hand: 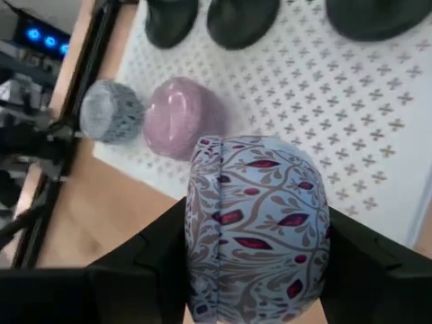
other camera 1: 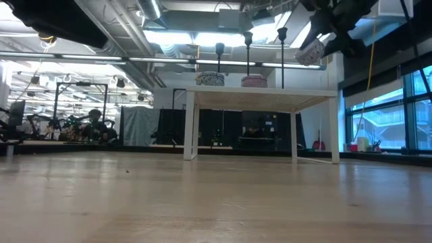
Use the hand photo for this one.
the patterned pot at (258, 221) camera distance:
0.073 metres.
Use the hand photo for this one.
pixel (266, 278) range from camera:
0.073 metres.
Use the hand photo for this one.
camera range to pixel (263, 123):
0.216 metres.
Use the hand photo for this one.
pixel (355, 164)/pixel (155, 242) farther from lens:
Pixel (355, 164).
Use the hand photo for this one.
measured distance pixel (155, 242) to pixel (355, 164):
0.144 metres.
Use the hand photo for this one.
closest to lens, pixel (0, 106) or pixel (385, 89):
Pixel (385, 89).
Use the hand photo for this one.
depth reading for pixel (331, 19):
0.192 metres.
